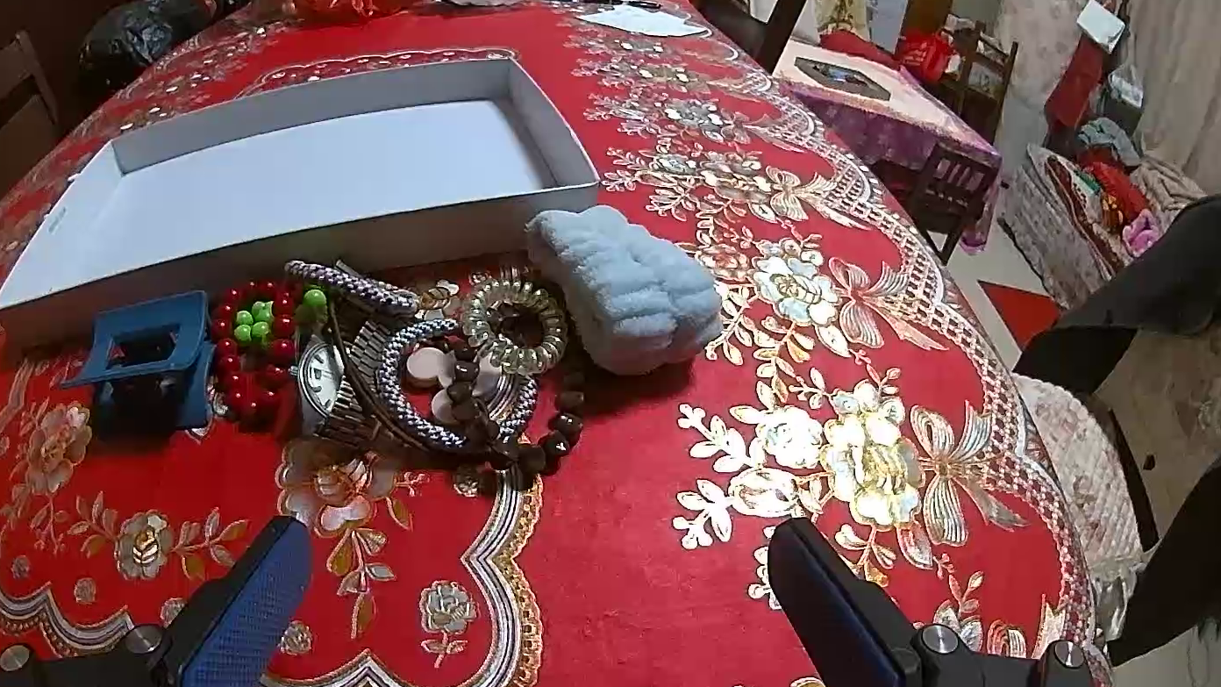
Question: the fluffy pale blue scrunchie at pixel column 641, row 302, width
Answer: 4.9cm

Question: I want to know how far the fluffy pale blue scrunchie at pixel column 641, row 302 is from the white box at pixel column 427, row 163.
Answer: 19.5cm

